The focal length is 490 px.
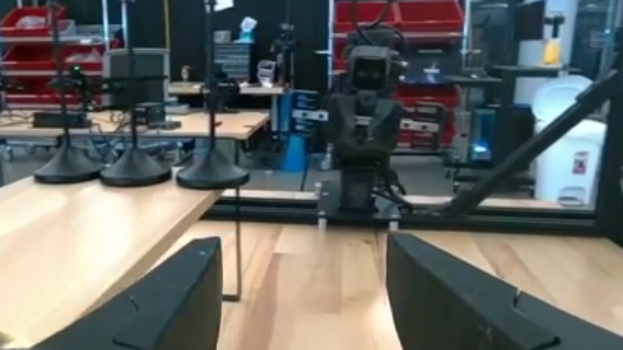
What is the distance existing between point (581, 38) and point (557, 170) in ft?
4.988

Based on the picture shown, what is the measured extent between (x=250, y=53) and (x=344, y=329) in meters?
4.305

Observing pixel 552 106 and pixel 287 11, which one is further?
pixel 287 11

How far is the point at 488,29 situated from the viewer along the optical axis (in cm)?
430.7

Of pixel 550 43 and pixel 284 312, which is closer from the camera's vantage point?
pixel 284 312

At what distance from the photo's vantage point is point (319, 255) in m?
0.651

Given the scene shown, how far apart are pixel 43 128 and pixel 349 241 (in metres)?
1.845

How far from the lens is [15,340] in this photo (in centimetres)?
18.7

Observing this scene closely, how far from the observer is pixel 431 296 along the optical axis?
0.085m

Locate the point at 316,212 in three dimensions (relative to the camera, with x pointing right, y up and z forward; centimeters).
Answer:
(0.5, -5.9, 77.3)

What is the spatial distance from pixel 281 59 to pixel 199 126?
247.3cm

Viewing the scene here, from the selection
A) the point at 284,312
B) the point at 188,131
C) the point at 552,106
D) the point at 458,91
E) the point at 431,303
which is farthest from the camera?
the point at 458,91

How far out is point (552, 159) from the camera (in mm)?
3660

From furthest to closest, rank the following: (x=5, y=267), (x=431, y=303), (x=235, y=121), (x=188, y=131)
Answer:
(x=235, y=121) > (x=188, y=131) > (x=5, y=267) > (x=431, y=303)

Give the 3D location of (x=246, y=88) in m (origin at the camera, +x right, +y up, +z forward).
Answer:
(-0.558, 0.728, 4.099)

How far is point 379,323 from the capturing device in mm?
492

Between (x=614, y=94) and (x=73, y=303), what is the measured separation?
72.5 centimetres

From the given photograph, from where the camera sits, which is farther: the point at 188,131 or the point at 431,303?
the point at 188,131

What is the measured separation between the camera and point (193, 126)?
2.130 meters

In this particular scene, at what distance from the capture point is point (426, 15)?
4.381 m

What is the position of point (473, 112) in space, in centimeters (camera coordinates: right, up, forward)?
(119.8, 46.6, 379.8)

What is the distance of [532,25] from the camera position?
12.424ft

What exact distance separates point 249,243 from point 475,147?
136.13 inches
